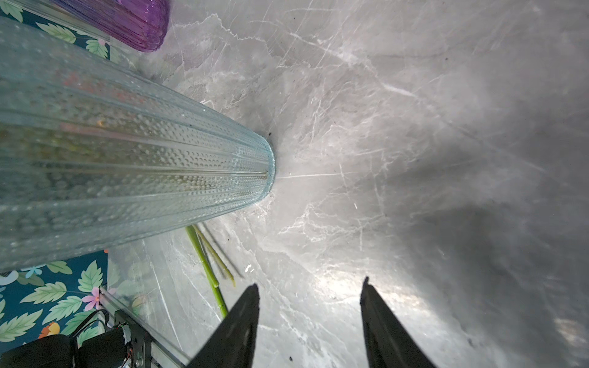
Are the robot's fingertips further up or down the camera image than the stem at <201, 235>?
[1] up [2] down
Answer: [2] down
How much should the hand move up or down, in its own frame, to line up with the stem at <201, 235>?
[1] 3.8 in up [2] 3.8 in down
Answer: [2] 3.8 in down
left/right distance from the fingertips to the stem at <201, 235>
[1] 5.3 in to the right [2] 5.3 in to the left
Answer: [2] 5.3 in to the left
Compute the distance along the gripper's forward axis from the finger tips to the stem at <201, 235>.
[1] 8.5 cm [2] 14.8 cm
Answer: [2] 14.8 cm
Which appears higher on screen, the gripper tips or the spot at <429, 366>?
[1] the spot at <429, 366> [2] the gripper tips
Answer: [2] the gripper tips
